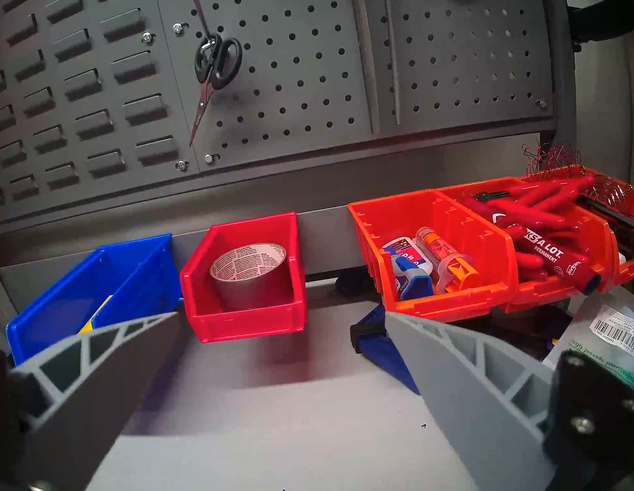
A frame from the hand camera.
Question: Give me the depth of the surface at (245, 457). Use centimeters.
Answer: Roughly 25.9 centimetres

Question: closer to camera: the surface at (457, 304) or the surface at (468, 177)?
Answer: The surface at (457, 304)

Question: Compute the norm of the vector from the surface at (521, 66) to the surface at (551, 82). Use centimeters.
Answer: Roughly 5.1 centimetres

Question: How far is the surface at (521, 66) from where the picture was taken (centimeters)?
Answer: Roughly 33.9 centimetres

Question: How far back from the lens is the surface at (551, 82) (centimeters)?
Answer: Roughly 34.8 centimetres

